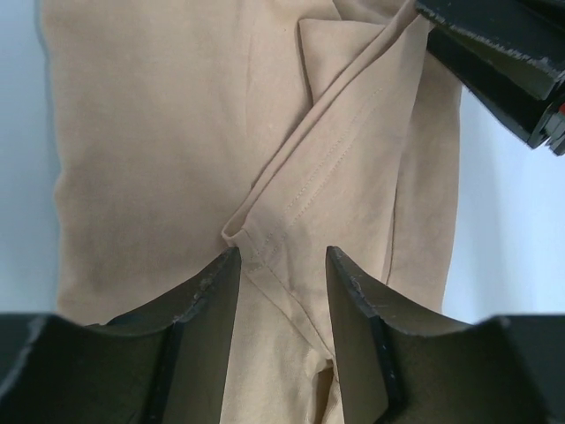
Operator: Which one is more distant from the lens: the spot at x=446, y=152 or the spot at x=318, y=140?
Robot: spot at x=446, y=152
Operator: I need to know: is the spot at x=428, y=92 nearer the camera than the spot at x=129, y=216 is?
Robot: no
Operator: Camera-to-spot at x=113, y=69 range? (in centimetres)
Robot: 12.7
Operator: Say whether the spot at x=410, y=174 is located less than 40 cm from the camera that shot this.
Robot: yes
